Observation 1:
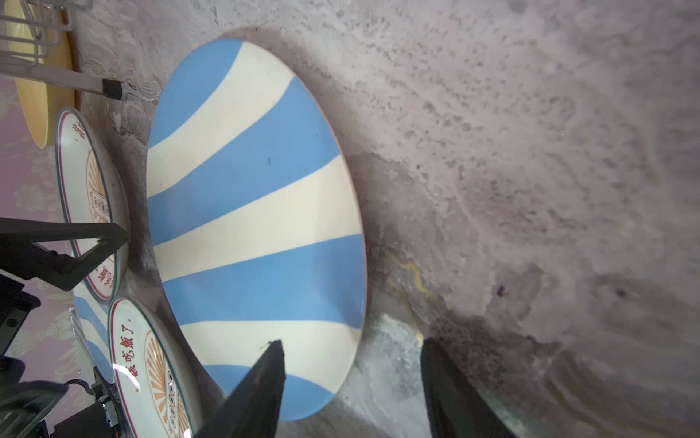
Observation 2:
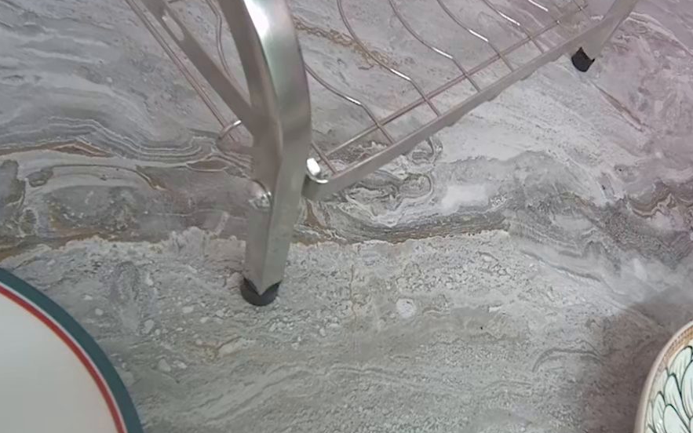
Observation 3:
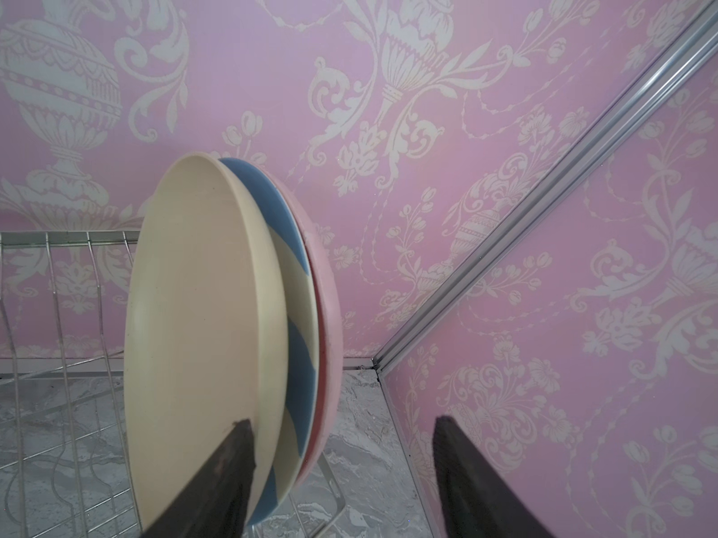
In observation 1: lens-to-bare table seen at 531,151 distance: 7 cm
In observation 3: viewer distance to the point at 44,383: 40 cm
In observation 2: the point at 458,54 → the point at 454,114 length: 6 cm
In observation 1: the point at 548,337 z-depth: 8 cm
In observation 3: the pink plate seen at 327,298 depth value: 14 cm
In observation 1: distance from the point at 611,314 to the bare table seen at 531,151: 5 cm
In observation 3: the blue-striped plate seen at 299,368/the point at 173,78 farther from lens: the point at 173,78
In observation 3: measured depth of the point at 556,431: 48 cm
